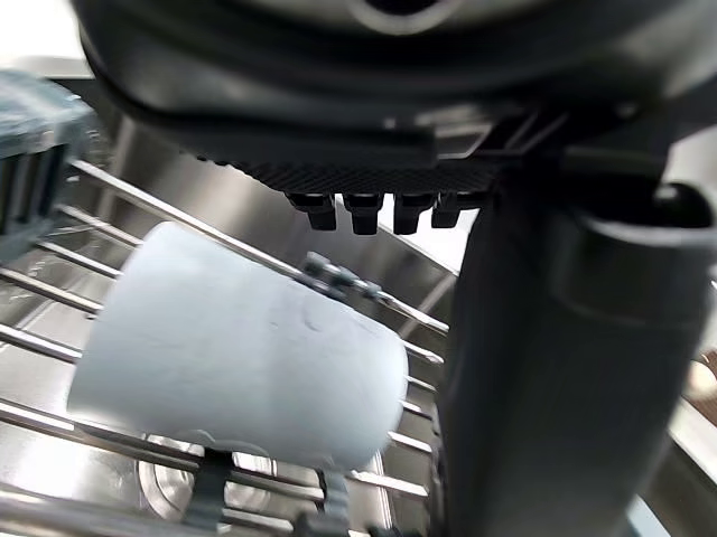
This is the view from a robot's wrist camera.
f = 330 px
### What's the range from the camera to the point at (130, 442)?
12.4 centimetres

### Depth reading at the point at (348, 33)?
4.1 centimetres

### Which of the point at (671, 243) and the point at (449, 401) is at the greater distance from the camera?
The point at (449, 401)

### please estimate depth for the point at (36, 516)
8.6 centimetres

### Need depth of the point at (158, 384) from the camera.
11.2 centimetres

